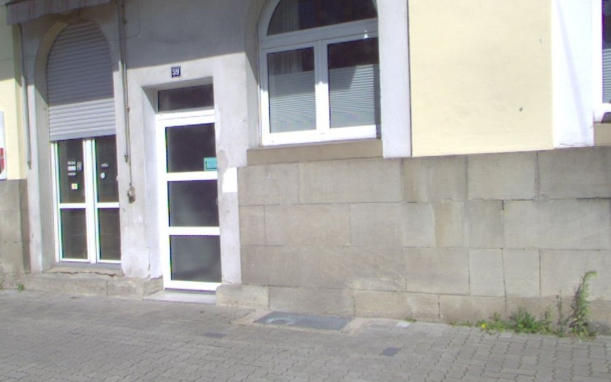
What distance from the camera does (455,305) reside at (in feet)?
19.5

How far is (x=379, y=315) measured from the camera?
6220 millimetres

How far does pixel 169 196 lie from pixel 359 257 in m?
2.70

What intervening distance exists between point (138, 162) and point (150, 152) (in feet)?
0.63

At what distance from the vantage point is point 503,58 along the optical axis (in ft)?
19.1

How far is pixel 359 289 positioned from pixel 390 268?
1.29 feet

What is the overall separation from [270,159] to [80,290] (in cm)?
305

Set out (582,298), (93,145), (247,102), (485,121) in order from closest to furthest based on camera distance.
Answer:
(582,298) < (485,121) < (247,102) < (93,145)

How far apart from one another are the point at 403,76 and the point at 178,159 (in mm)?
3326

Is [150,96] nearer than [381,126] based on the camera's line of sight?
No

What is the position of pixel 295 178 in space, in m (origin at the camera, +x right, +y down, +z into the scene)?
(-0.11, -0.12, 6.51)

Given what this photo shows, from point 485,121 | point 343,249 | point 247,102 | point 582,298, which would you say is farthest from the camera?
point 247,102

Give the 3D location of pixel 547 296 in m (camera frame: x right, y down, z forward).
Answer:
(2.06, 0.88, 5.67)

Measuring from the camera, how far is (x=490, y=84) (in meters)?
5.88

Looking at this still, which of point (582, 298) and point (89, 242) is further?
point (89, 242)

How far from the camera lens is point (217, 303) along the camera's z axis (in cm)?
691

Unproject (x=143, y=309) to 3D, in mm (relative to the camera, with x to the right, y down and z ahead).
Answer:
(-1798, 1269, 6767)

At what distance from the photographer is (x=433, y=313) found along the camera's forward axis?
237 inches

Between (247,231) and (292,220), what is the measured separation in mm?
542

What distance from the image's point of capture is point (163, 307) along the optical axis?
689cm

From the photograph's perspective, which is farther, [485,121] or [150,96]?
[150,96]

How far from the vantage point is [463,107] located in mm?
5963

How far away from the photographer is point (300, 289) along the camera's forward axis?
651 cm
